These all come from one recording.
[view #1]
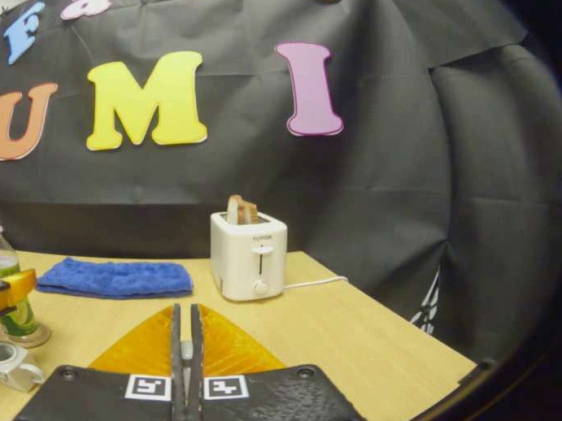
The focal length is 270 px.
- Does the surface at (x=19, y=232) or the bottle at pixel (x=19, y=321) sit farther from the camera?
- Between the surface at (x=19, y=232) and the bottle at pixel (x=19, y=321), the one lying at greater depth is the surface at (x=19, y=232).
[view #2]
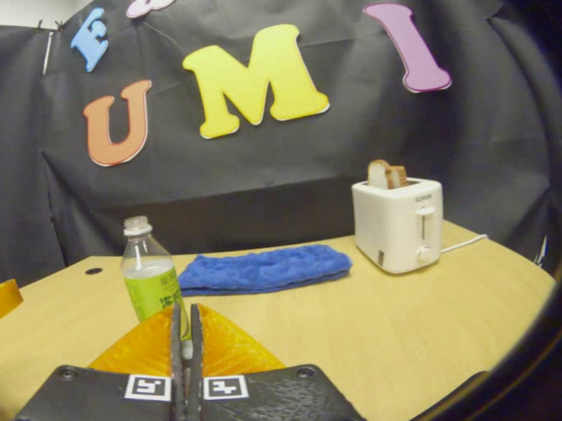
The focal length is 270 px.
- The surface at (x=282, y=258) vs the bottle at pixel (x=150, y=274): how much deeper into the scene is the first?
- The surface at (x=282, y=258) sits deeper in the scene than the bottle at pixel (x=150, y=274), by 13.1 inches.
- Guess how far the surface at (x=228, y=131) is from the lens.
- The range from the camera to the surface at (x=228, y=131) is 25.8 inches.
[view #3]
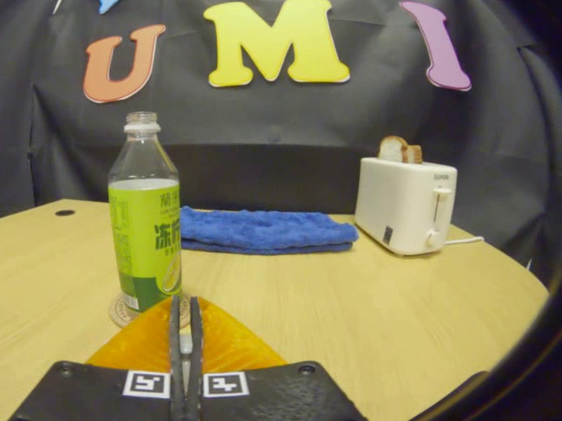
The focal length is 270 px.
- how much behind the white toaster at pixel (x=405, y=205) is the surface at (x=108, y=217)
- From the viewpoint, the surface at (x=108, y=217) is farther than the white toaster at pixel (x=405, y=205) by approximately 5.5 inches.
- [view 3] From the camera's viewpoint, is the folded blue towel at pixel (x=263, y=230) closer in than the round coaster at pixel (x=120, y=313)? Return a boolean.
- false
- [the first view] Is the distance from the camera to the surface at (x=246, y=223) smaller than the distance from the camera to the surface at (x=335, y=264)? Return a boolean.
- true
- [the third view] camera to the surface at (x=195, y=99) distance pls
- The depth of the surface at (x=195, y=99) is 23.2 inches.
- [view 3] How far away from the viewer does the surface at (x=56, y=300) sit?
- The photo places the surface at (x=56, y=300) at a depth of 7.7 inches.
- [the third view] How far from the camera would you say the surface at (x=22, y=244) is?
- From the lens, the surface at (x=22, y=244) is about 11.7 inches away.
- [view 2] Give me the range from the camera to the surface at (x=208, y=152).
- The surface at (x=208, y=152) is at a depth of 26.4 inches.
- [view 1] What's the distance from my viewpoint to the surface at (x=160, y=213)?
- The surface at (x=160, y=213) sits 24.4 inches from the camera.
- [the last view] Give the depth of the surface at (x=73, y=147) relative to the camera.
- Seen from the camera, the surface at (x=73, y=147) lies at a depth of 24.8 inches.
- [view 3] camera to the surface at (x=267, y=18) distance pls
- The surface at (x=267, y=18) lies at roughly 21.1 inches from the camera.
